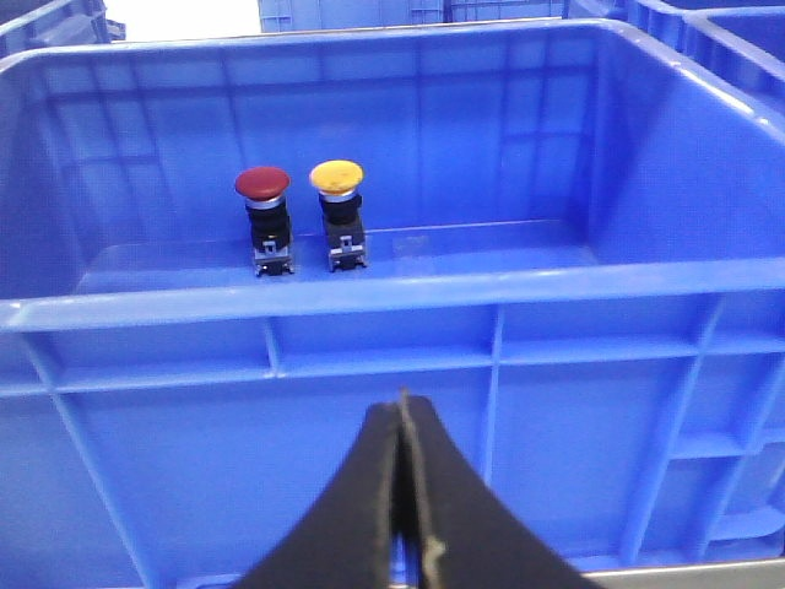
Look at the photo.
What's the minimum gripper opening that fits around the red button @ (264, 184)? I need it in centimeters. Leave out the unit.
3.8

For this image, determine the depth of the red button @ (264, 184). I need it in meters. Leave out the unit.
0.436

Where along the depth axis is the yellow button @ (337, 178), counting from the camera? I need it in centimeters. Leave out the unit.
43.6

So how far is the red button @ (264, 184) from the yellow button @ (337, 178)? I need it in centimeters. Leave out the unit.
5.3

